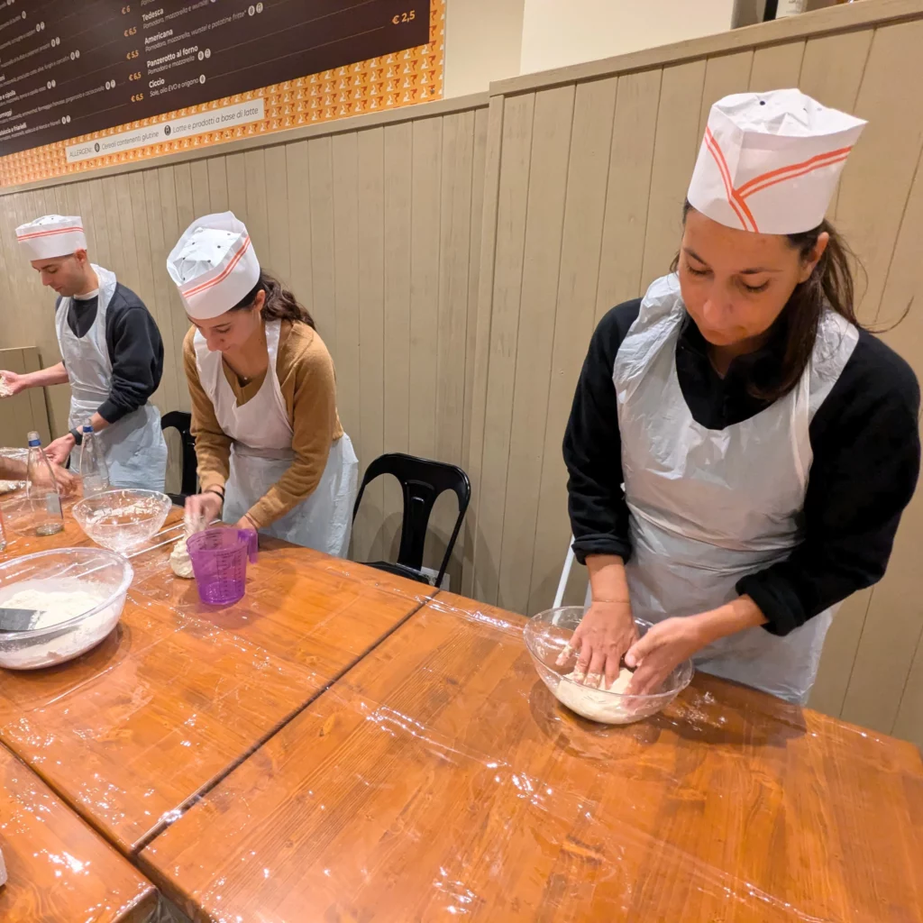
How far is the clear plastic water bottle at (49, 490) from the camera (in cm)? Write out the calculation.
Edge pixels: (34, 431), (50, 535)
Physical size ≈ 30.4 cm
Size in the image = sqrt((50 - 34)^2 + (535 - 431)^2) = 105 px
Focal length ≈ 550 px
Distance from the camera = focal length * physical size / size in the image = 550 * 30.4 / 105 = 159.2 cm
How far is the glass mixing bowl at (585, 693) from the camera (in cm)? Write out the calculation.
Edge pixels: (524, 626), (671, 701)
Physical size ≈ 25.8 cm
Size in the image = sqrt((671 - 524)^2 + (701 - 626)^2) = 165 px
Distance from the camera = focal length * physical size / size in the image = 550 * 25.8 / 165 = 86.0 cm
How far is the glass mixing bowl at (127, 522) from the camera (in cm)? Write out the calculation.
Edge pixels: (71, 510), (170, 510)
Physical size ≈ 26.7 cm
Size in the image = 170 - 71 = 99 px
Distance from the camera = focal length * physical size / size in the image = 550 * 26.7 / 99 = 148.3 cm
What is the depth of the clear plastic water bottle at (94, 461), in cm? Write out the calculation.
Edge pixels: (87, 425), (97, 493)
Physical size ≈ 21.7 cm
Size in the image = sqrt((97 - 87)^2 + (493 - 425)^2) = 69 px
Distance from the camera = focal length * physical size / size in the image = 550 * 21.7 / 69 = 173.0 cm
